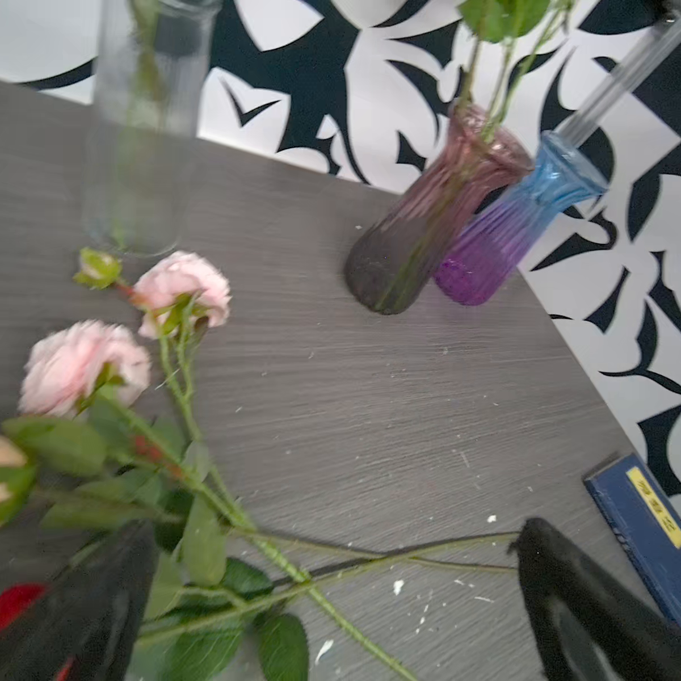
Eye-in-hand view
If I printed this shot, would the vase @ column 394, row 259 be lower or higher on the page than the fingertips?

In the shot, the vase @ column 394, row 259 appears higher than the fingertips.

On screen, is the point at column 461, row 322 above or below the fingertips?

In the picture, the point at column 461, row 322 is above the fingertips.

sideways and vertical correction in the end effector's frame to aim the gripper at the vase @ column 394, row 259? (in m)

You'd move 0.078 m right and 0.044 m down.

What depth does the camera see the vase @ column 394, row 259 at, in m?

The depth is 0.437 m.

